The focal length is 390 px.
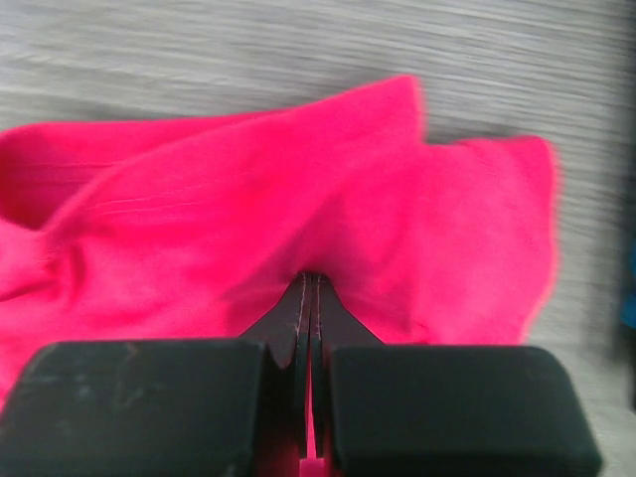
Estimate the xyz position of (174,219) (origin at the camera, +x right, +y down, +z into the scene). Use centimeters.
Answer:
(-5.0, -0.6, 13.3)

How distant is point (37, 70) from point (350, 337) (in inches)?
5.51

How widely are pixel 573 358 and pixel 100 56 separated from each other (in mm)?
230

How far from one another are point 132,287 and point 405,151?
105 millimetres

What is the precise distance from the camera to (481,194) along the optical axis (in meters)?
0.139

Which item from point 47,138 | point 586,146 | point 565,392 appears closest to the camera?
point 565,392

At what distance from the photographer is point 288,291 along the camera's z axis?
0.123m

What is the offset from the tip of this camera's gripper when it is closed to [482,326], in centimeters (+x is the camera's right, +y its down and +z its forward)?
(6.6, 1.7, 0.2)

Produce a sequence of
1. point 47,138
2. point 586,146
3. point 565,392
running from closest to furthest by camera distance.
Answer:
point 565,392
point 47,138
point 586,146

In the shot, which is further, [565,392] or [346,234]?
[346,234]

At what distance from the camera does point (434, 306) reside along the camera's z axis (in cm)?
14.8

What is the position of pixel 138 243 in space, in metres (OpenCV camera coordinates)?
(-0.062, 0.002, 0.132)

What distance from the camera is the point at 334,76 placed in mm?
143

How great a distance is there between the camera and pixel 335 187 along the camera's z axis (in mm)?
135

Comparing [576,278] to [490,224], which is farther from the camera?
[576,278]

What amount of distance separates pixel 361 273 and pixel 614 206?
11.5cm

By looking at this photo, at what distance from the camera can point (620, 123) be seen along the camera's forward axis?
15.7cm

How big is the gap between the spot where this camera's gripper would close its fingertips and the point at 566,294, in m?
0.113

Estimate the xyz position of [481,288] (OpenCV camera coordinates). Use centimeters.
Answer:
(6.2, 1.9, 14.8)

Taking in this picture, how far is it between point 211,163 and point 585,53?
14.9 centimetres

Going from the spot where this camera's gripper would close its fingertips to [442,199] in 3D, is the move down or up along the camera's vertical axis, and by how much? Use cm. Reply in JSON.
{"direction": "up", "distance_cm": 3.2}

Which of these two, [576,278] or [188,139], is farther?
[576,278]

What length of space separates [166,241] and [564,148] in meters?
0.159

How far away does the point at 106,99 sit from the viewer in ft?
0.450

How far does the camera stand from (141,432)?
3.0 centimetres

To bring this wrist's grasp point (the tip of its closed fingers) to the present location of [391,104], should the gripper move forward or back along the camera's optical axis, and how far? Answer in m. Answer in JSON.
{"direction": "back", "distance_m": 0.018}

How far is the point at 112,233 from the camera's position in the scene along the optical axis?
0.130m
